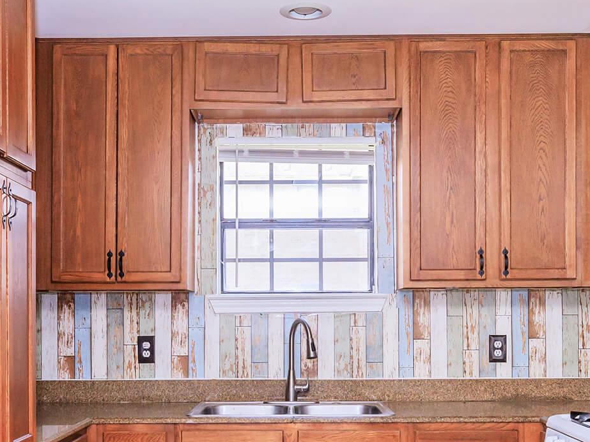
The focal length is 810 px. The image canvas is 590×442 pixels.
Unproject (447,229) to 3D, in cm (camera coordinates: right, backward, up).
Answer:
(64, -339, -4)

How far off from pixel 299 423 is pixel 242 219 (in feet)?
3.56

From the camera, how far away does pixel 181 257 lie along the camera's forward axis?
343cm

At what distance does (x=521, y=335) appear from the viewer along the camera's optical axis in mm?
3628

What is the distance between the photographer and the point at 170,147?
348 centimetres

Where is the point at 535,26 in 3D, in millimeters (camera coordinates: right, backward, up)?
(986, -3399, 779)

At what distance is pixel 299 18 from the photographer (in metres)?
3.32

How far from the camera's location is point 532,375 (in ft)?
11.8

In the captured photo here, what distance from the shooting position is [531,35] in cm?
348

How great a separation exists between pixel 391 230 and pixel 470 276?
0.50m

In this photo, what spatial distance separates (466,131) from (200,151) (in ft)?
3.95

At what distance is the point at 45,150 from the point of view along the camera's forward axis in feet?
11.5

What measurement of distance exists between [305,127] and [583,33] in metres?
1.25

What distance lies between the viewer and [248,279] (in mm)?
3746

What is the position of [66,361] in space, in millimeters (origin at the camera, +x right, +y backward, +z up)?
(-1025, -3677, -642)

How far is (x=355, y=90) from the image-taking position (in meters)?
3.47

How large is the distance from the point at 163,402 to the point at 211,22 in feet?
5.30

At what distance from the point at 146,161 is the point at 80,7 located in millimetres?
624
